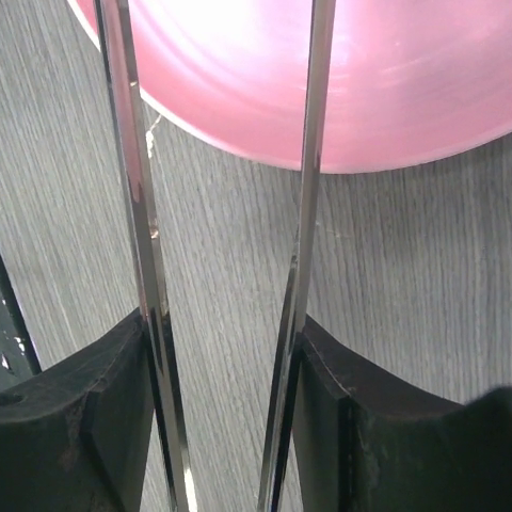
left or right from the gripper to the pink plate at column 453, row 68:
Right.
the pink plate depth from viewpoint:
142 millimetres.
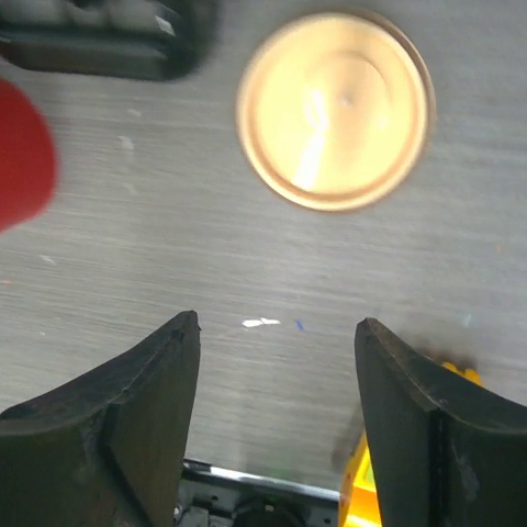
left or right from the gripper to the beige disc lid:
Right.
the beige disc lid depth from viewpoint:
267 millimetres.
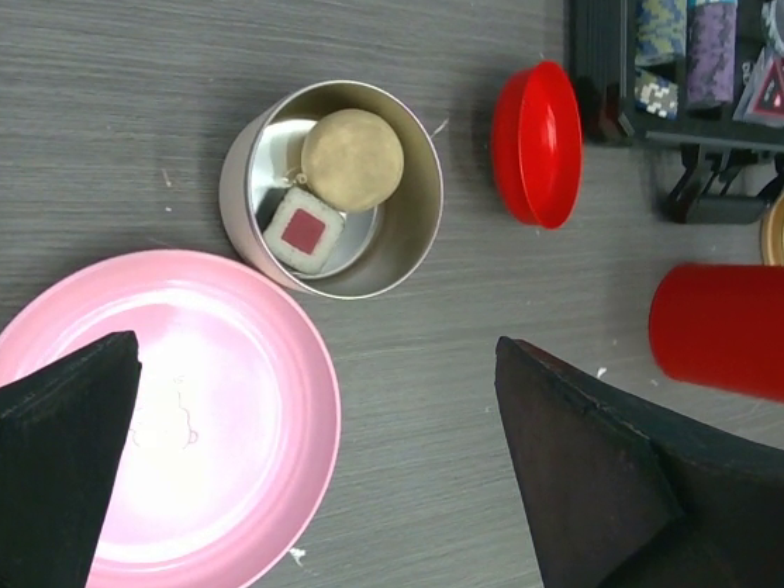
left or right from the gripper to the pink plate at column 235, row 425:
Left.
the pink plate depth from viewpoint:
360 millimetres.
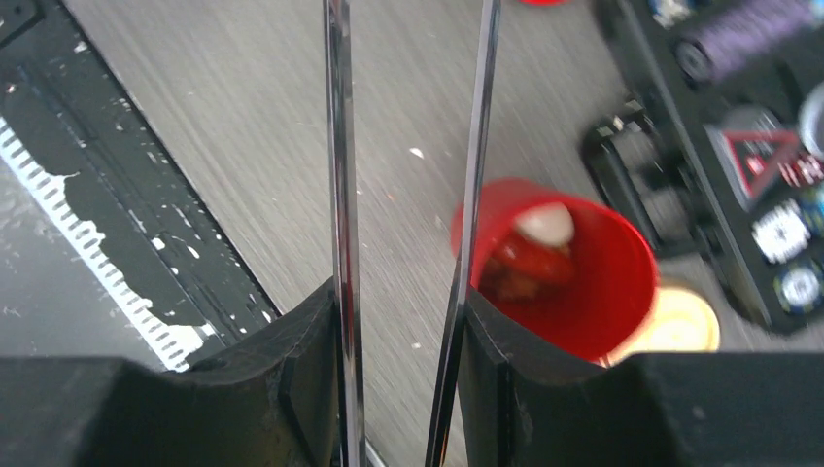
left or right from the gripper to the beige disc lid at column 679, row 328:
Right.
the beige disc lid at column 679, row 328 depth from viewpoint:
389 millimetres.
